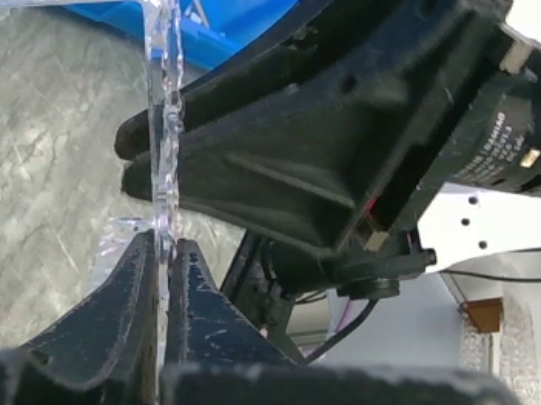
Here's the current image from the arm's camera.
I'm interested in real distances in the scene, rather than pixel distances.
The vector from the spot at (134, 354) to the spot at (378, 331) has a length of 71.8 cm.
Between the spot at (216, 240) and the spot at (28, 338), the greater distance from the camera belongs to the spot at (216, 240).
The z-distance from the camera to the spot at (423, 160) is 20.3 cm.
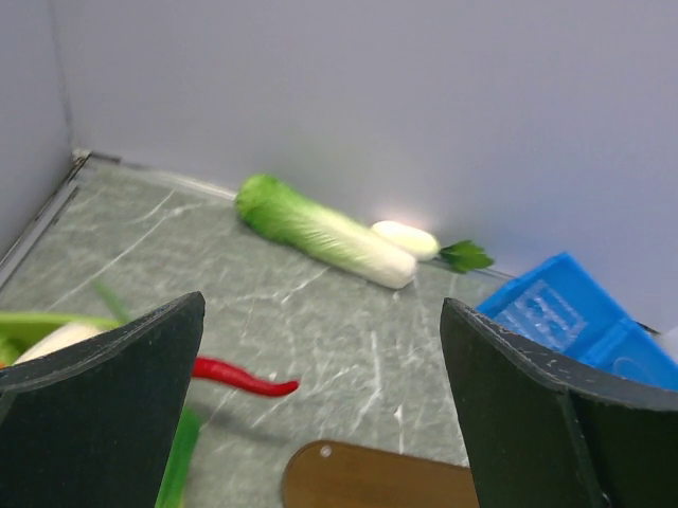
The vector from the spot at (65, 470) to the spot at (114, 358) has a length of 2.3 cm.
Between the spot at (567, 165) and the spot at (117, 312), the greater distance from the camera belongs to the spot at (567, 165).
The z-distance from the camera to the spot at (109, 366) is 8.8 cm.
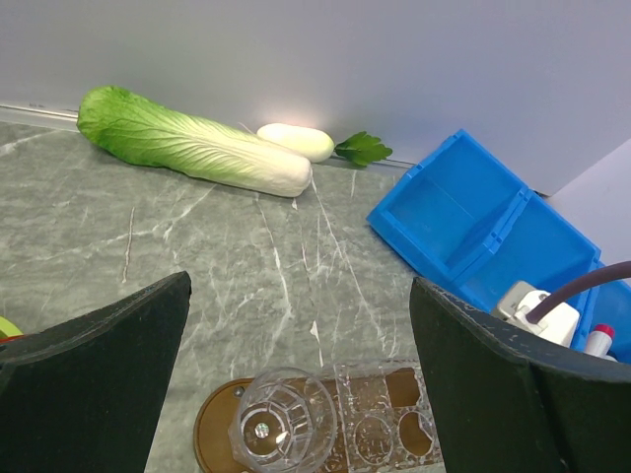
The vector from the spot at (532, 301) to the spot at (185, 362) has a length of 33.7 cm.
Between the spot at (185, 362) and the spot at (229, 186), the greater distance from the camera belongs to the spot at (229, 186).
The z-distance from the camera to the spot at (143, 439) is 11.1 cm.
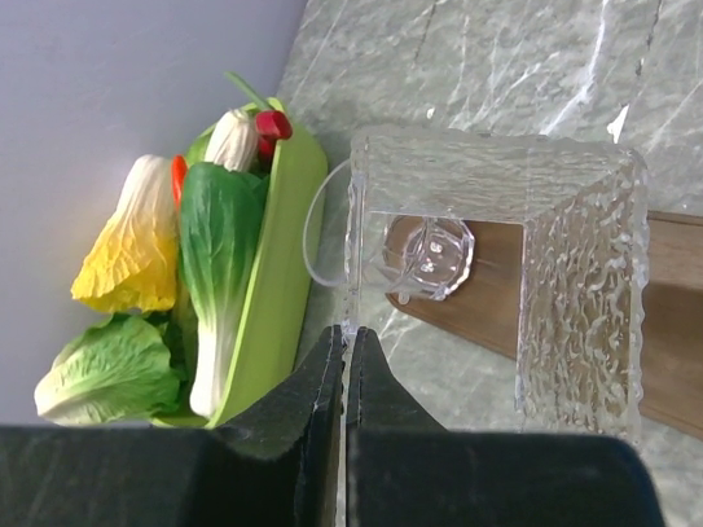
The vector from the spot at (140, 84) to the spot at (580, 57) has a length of 53.0 cm.
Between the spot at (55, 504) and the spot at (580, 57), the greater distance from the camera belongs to the spot at (580, 57).
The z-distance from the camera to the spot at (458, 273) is 34.2 cm.
